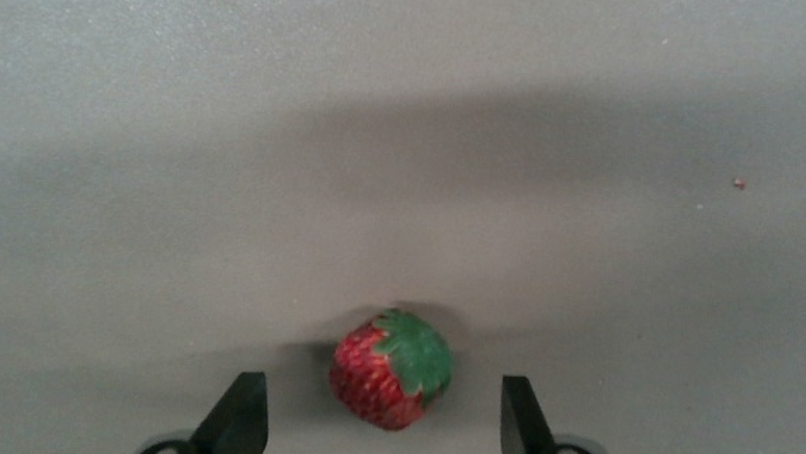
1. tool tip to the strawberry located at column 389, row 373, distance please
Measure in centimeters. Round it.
2cm
